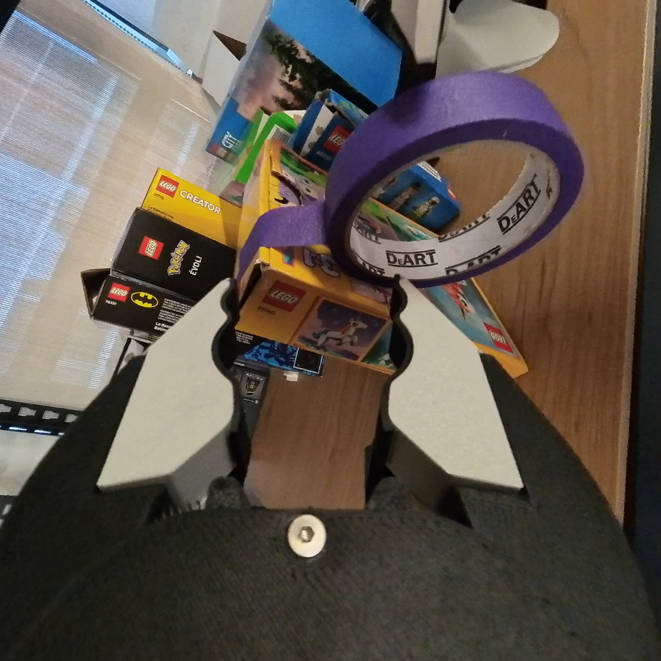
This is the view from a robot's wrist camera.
How far off is pixel (x=6, y=244) from whoever took this picture?
A) 35 centimeters B) 49 centimeters C) 25 centimeters
-> B
How far apart, point to point, are pixel (x=173, y=236) and pixel (x=356, y=656)?
A) 39 centimeters B) 84 centimeters C) 182 centimeters
-> A
Check whether pixel (x=5, y=121) lies at a greater depth than pixel (x=173, y=236).
A) Yes B) No
-> A
How far away from the viewer does pixel (x=356, y=656) sit?
A) 4 centimeters B) 10 centimeters C) 7 centimeters
-> A
Can you measure pixel (x=6, y=244) to pixel (x=552, y=33)?
A) 43 centimeters B) 70 centimeters C) 115 centimeters D) 190 centimeters
-> B
How much more remote from the camera is pixel (x=145, y=96) than pixel (x=368, y=318)?
A) 22 centimeters B) 87 centimeters C) 44 centimeters D) 174 centimeters
-> C
please estimate depth for pixel (x=552, y=33)
A) 13 centimeters B) 22 centimeters
-> A
